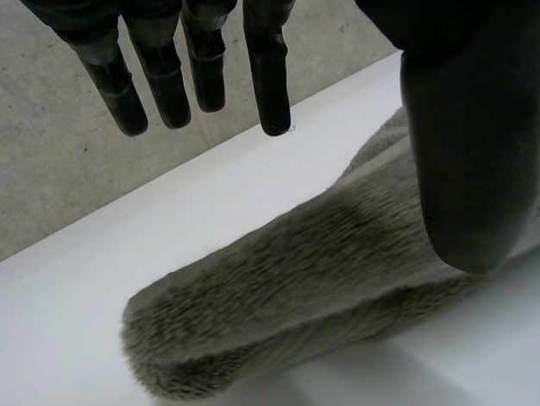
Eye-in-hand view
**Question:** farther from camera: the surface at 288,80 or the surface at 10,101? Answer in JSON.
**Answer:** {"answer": "surface at 288,80"}

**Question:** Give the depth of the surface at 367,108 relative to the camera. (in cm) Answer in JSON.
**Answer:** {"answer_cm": 58.9}

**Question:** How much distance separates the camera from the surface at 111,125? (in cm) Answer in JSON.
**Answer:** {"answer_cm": 59.0}

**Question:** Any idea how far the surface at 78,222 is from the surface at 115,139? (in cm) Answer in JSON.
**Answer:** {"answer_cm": 15.6}

